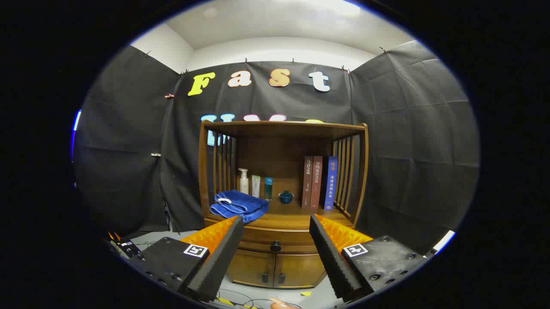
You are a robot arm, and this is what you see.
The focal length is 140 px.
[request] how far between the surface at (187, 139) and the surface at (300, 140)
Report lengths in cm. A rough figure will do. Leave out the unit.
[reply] 103
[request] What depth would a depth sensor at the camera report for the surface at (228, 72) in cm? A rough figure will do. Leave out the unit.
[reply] 120
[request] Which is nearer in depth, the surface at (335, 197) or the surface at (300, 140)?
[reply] surface at (335, 197)
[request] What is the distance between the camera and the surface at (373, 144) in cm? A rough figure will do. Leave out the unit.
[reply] 91
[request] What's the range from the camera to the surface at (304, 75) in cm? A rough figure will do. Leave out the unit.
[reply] 124
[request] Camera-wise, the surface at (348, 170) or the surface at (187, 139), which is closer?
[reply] surface at (348, 170)
